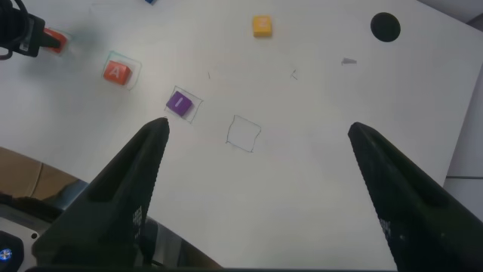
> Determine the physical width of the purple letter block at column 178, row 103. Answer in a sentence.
Measured across, the purple letter block at column 178, row 103 comes to 1.3 inches.
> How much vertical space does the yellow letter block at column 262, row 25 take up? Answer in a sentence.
As it sits, the yellow letter block at column 262, row 25 is 0.7 inches tall.
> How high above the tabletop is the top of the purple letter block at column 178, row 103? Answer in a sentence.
Measured up from the tabletop, the highest point of the purple letter block at column 178, row 103 is at 0.6 inches.
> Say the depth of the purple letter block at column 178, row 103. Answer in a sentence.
The estimated depth of the purple letter block at column 178, row 103 from the camera is 15.4 inches.
